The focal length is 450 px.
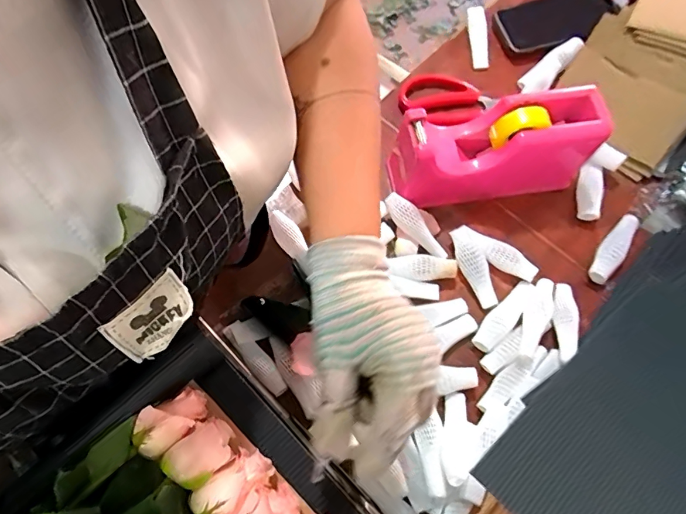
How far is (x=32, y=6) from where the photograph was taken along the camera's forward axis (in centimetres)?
15.7

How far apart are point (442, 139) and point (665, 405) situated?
1.345 ft

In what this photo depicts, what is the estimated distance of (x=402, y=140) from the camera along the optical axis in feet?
1.56

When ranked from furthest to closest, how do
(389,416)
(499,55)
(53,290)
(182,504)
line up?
1. (499,55)
2. (182,504)
3. (389,416)
4. (53,290)

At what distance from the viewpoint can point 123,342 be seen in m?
0.21

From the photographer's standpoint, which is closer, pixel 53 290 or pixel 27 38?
pixel 27 38

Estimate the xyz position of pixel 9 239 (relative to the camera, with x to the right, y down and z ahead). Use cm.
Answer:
(-14.2, -0.7, 18.0)

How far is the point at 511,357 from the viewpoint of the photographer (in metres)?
0.45

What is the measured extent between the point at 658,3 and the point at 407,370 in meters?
0.62

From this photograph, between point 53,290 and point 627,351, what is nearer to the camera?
point 53,290

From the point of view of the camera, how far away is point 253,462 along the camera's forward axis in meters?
0.27

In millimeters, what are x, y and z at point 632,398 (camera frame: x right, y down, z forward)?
(353, 177, 571)

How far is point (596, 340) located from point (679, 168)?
0.687ft

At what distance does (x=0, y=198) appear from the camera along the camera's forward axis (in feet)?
0.56

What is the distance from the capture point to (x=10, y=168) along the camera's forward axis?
16.9 cm

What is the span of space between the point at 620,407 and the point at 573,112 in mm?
365

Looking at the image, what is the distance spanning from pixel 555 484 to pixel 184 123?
2.252 feet

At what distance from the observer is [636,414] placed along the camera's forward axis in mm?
572

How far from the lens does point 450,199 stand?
544mm

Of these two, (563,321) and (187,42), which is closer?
(187,42)

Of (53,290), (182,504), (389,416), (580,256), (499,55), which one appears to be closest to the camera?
(53,290)

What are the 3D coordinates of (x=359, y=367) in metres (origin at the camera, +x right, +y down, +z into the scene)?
(0.009, 0.066, 0.260)

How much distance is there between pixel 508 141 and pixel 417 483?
1.111 ft
